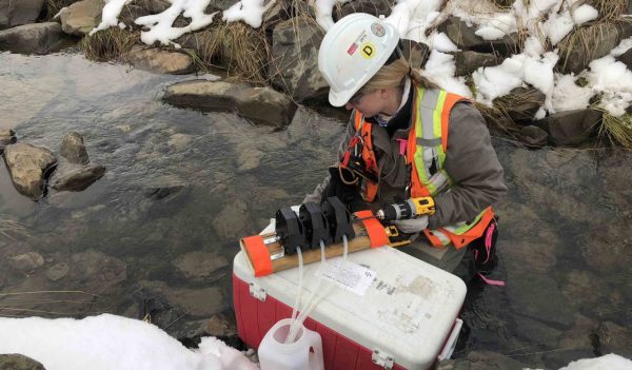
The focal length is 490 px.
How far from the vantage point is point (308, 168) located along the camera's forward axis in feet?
16.9

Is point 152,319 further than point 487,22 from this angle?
No

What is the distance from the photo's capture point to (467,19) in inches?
241

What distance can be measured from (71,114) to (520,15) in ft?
18.7

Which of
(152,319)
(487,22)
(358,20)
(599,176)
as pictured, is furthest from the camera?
(487,22)

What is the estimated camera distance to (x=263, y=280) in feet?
8.39

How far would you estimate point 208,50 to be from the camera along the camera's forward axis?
22.5 ft

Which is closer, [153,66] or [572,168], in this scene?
[572,168]

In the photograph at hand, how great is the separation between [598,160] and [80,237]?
509 cm

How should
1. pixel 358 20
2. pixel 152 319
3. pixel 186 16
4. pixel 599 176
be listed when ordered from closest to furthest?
pixel 358 20 < pixel 152 319 < pixel 599 176 < pixel 186 16

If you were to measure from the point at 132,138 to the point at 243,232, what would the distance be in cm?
206

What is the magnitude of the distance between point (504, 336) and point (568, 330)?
47cm

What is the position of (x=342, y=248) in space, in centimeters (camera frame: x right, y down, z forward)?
(14, 34, 264)

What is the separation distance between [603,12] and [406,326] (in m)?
5.45

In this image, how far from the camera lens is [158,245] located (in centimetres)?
428

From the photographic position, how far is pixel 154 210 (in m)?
4.63

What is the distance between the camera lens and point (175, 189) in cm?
484

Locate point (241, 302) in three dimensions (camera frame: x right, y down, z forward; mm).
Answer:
(-421, 663, 2779)

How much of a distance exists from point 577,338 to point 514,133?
2584 mm

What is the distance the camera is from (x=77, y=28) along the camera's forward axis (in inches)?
304

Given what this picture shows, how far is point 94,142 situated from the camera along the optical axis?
215 inches

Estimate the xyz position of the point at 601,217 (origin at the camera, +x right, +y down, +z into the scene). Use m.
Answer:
(2.57, 0.29, 4.40)

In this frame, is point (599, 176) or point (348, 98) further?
point (599, 176)
